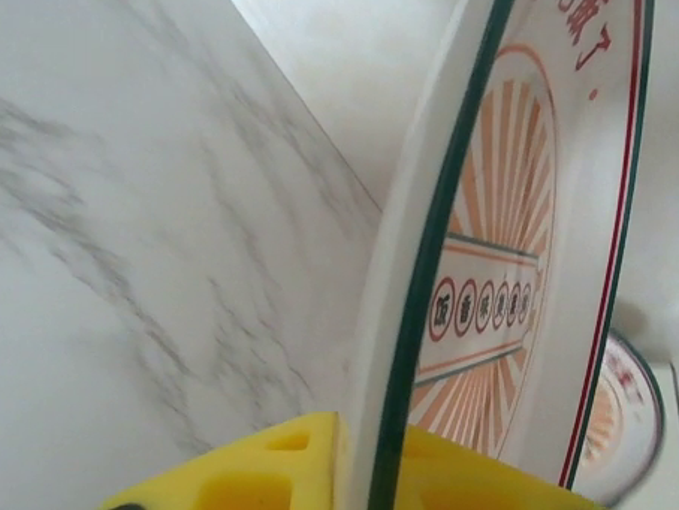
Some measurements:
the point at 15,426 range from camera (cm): 21
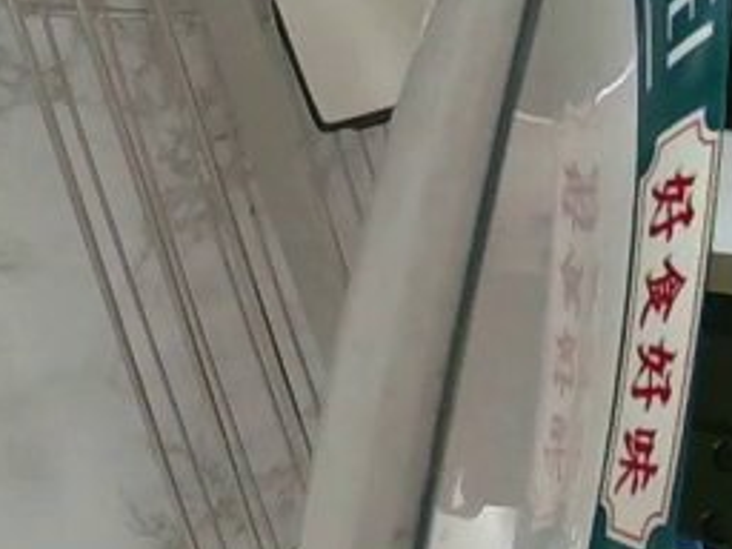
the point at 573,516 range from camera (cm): 19
